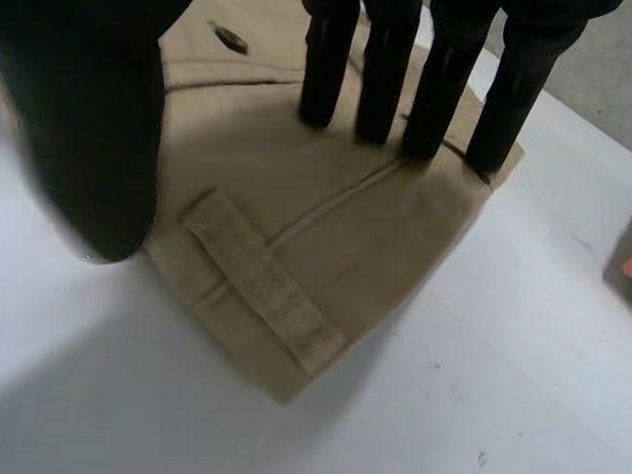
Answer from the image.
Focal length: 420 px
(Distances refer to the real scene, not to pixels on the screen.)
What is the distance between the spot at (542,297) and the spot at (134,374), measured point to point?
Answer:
20.7 cm
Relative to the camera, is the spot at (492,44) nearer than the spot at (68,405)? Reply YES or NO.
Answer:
NO
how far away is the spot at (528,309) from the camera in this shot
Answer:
21.5 cm
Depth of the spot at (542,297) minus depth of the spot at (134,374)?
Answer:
11.0 cm
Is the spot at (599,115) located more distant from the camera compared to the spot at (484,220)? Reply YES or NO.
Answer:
YES
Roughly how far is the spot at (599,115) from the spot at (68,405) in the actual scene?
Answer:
69.1 cm
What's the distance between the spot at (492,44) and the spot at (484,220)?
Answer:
47.4 cm
